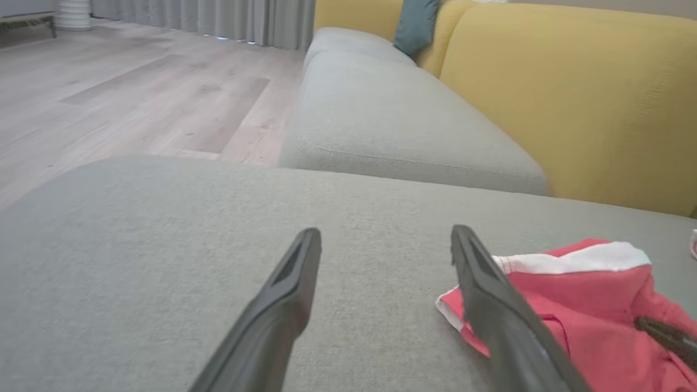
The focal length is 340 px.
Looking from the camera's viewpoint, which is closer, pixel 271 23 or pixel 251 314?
pixel 251 314

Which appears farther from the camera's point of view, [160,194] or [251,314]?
[160,194]

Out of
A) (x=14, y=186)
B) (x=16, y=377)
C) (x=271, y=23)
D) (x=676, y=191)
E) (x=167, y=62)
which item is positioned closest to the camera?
(x=16, y=377)

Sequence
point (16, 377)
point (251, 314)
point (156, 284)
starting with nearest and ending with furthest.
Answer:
point (251, 314) → point (16, 377) → point (156, 284)

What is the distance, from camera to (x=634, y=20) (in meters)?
0.60

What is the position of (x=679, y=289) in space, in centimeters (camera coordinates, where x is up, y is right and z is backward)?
(-9.6, 34.0, -29.8)

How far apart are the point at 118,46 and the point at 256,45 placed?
1.22 m

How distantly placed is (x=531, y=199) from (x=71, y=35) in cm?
322.6

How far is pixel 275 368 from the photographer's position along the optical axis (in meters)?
0.07

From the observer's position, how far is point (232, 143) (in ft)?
4.43

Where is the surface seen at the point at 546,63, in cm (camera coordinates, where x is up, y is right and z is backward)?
(33.2, 49.5, -79.4)

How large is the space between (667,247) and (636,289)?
0.813 feet

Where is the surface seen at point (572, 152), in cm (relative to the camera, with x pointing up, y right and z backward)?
(9.4, 47.6, -66.7)

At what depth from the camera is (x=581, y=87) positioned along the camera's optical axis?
26.26 inches

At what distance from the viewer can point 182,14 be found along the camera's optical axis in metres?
3.30

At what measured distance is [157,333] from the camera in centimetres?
21.1

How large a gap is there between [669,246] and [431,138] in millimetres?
422

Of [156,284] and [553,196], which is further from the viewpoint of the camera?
[553,196]

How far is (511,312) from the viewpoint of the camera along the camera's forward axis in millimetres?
69

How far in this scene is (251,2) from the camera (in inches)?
128.98

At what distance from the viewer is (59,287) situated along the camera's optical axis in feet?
0.78

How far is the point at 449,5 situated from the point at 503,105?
0.95m

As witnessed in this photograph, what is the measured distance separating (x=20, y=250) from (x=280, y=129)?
1.32 metres
